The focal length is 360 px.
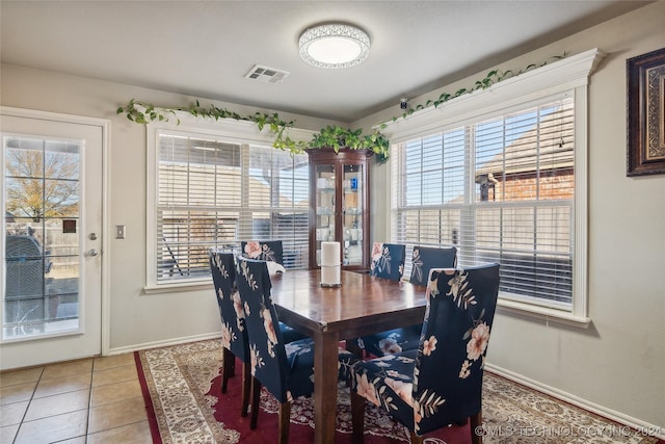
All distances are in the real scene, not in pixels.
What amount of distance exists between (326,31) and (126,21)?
4.14 ft

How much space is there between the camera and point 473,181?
3070 mm

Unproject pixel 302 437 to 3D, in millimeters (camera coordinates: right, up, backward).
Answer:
(-164, -1188, -1971)

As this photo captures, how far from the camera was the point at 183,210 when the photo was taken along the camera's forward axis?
3.55 m

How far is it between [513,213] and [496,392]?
51.6 inches

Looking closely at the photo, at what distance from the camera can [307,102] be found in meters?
3.79

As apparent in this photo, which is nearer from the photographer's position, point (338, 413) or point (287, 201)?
point (338, 413)

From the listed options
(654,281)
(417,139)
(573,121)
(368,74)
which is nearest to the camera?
(654,281)

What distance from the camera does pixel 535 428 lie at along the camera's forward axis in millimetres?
2049

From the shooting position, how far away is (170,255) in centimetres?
351

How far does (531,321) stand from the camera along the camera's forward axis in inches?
102

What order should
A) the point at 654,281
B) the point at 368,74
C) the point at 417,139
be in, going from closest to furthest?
the point at 654,281 < the point at 368,74 < the point at 417,139

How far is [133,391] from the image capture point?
2498 millimetres

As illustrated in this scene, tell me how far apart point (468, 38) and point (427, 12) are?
484 millimetres

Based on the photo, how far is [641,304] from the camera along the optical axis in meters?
2.08

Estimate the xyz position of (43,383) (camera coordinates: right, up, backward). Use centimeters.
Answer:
(-213, -119, -263)

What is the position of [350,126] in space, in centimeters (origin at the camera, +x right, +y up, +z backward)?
(23, 123, -457)

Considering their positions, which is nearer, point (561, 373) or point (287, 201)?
point (561, 373)

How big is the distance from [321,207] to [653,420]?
10.3 feet

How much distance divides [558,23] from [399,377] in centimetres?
238

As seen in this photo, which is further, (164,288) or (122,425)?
(164,288)

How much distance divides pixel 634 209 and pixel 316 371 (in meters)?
2.06

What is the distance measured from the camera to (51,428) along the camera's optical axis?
80.5 inches
